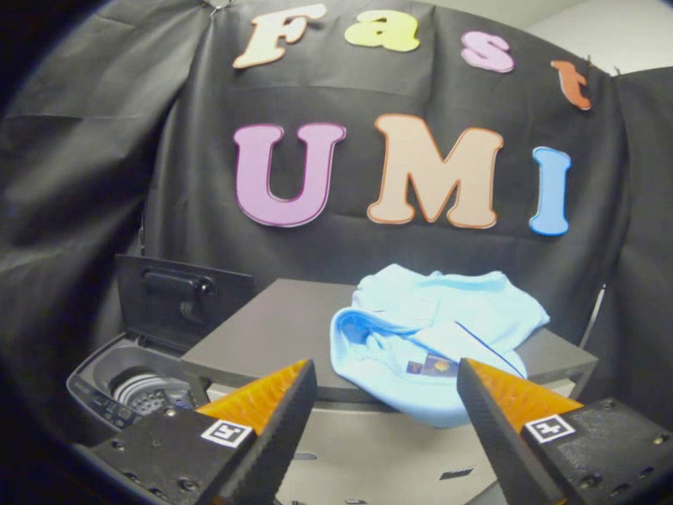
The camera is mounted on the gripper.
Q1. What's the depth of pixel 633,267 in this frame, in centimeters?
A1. about 56.3cm

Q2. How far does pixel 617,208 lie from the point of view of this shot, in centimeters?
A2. about 59.6cm

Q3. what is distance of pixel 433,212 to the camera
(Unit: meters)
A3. about 0.656m

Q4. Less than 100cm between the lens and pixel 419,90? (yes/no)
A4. yes

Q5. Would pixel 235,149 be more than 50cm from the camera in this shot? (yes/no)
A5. yes

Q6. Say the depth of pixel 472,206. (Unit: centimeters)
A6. about 63.9cm

